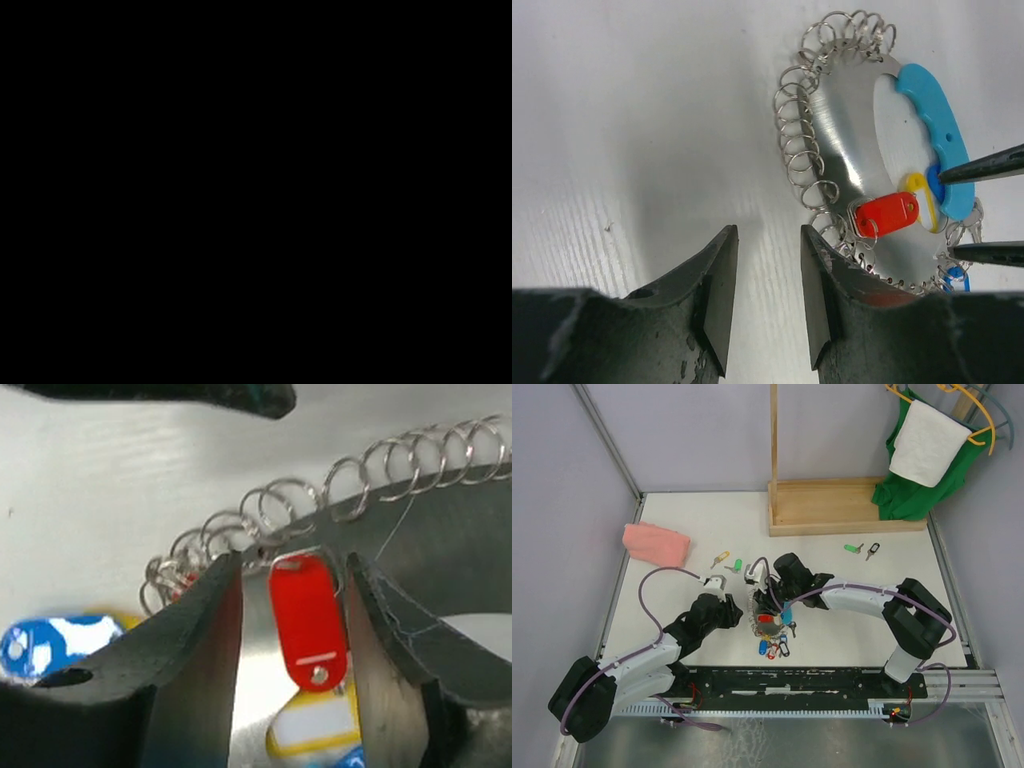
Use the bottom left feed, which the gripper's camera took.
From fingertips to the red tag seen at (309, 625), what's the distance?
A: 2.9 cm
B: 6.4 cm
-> B: 6.4 cm
